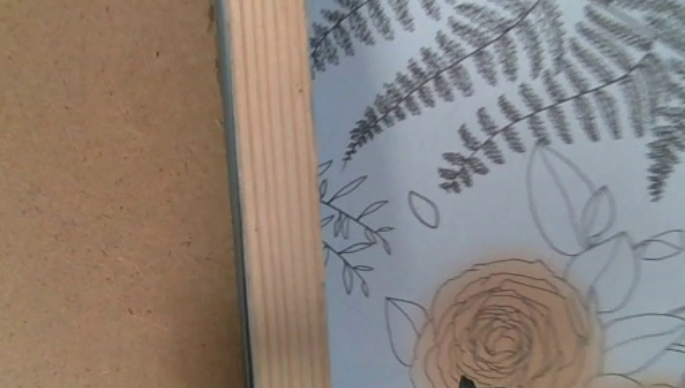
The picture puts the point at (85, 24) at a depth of 12.0 cm.
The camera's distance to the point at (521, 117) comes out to 13.1 cm.
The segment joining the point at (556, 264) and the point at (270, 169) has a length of 7.0 cm.
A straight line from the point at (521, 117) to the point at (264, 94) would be 6.0 cm long.
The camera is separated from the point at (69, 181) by 12.0 cm.
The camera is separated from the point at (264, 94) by 10.0 cm.
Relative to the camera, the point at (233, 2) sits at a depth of 10.0 cm.
